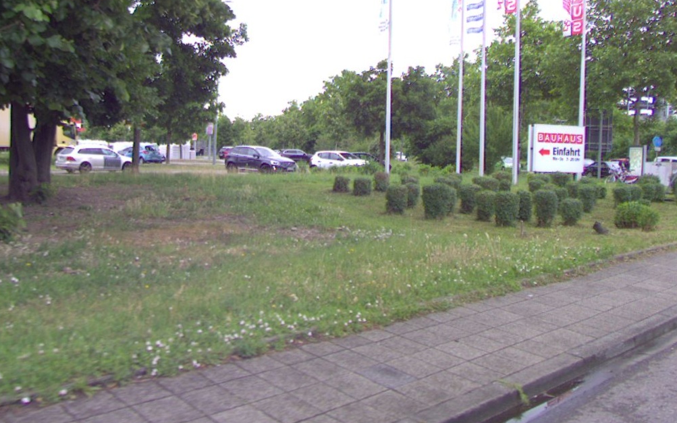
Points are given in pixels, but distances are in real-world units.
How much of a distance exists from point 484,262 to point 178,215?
282 inches

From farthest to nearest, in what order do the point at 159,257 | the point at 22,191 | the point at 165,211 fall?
the point at 22,191, the point at 165,211, the point at 159,257

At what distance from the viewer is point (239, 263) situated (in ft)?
25.6

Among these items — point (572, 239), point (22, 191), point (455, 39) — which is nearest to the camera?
point (572, 239)

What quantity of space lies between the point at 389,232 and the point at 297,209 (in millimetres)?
3242

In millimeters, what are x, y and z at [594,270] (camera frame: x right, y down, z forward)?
(3009, 657, 8593)

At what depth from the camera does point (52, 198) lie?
605 inches

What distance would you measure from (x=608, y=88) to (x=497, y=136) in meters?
7.46

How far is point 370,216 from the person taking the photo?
14.4 metres

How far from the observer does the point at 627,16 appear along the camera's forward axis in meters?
41.7

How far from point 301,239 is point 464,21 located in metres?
28.5

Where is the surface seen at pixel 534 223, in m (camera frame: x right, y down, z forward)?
(4.16, 0.22, 15.23)

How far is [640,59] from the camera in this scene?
140 ft

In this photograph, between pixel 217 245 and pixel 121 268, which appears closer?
pixel 121 268

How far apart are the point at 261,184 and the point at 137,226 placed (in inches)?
397

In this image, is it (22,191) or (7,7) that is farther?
(22,191)

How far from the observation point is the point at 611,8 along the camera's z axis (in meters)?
45.2

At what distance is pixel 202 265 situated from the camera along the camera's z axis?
26.2 ft

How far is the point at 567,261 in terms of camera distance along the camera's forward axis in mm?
8474

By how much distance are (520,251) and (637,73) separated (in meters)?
36.5

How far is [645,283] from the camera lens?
8066mm

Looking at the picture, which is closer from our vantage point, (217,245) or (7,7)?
(7,7)

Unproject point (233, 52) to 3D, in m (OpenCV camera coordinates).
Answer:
(-4.21, -6.12, 26.21)
